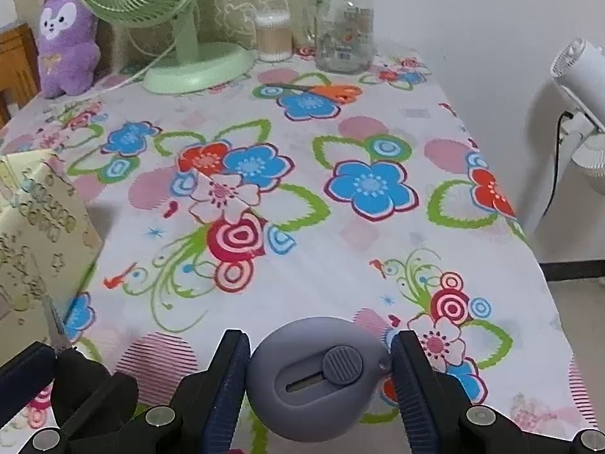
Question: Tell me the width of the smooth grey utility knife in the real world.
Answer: 38 mm

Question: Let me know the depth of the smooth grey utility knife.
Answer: 110 mm

